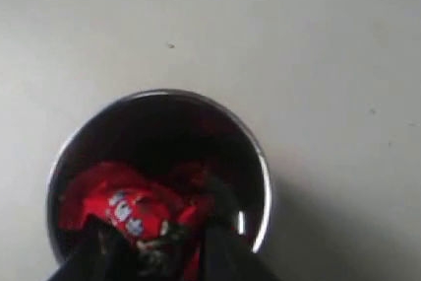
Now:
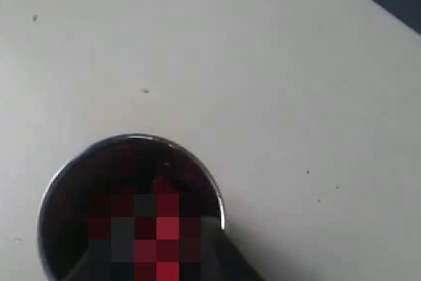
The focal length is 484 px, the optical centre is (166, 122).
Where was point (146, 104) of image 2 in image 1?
[171, 60]
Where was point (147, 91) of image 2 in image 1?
[171, 46]
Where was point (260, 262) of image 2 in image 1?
[323, 224]
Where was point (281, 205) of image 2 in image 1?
[342, 155]
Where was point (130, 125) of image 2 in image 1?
[156, 86]
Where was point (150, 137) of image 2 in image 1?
[167, 89]
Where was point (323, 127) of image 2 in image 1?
[383, 58]
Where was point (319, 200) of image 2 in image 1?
[388, 144]
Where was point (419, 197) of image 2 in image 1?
out of view
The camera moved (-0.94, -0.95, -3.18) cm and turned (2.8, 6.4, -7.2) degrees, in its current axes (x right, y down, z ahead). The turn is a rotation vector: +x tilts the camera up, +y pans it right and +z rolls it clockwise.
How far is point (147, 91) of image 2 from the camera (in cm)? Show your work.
Match in image 1: (171, 46)
Lens distortion: small
Without the rotation = (171, 46) rotated by (-2.8, -6.4, 7.2) degrees = (125, 68)
Disparity in y = 68 - 91 = -23 px
Pixels from centre = 68 - 122 = -54 px
Depth = (focal length * move down - pixels from centre * move ahead) / disparity = (484 * (-0.95) - (-54) * (-3.18)) / (-23) = (-459.8 - 171.72) / (-23) = -631.52 / (-23) = 27.5 cm
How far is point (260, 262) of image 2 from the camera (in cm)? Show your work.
Match in image 1: (323, 224)
Lens distortion: small
Without the rotation = (323, 224) rotated by (-2.8, -6.4, 7.2) degrees = (252, 261)
Disparity in x = 252 - 260 = -8 px, too small to triangulate
Depth by eye ≈ 23.4 cm
